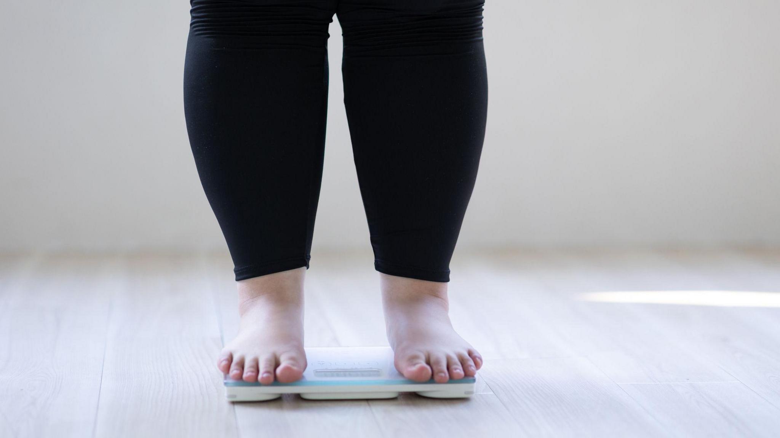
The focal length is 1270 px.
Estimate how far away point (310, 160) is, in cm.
155.4
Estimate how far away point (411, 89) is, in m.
1.543
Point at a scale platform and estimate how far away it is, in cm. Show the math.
Pixel: (349, 379)
Edge pixels: (224, 382), (473, 377)
Apparent size = sqrt((473 - 224)^2 + (382 - 377)^2) = 249 px
Actual size: about 29.0 cm
Depth = focal length * actual size / apparent size = 1270 * 29.0 / 249 = 147.9 cm
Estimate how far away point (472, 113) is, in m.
1.556
